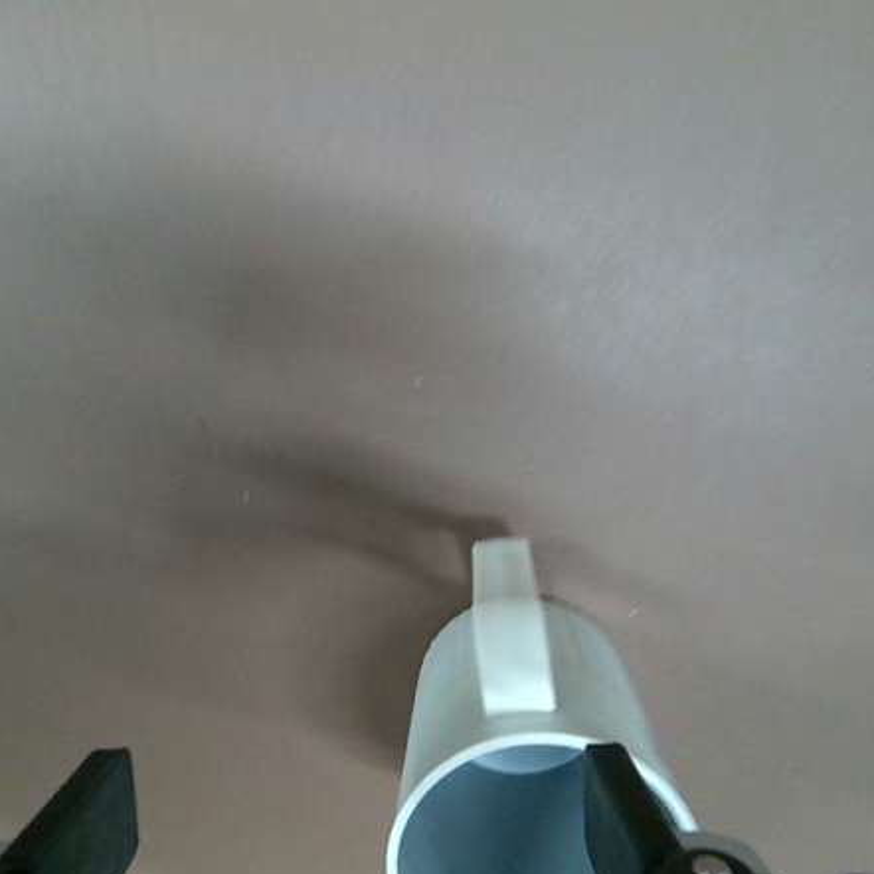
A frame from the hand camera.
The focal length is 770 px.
### For alignment with the cup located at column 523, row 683, would you move the gripper left or right?
From what I can see, right.

### gripper pushed 2 cm where it points... still short of the cup? Yes or no?
yes

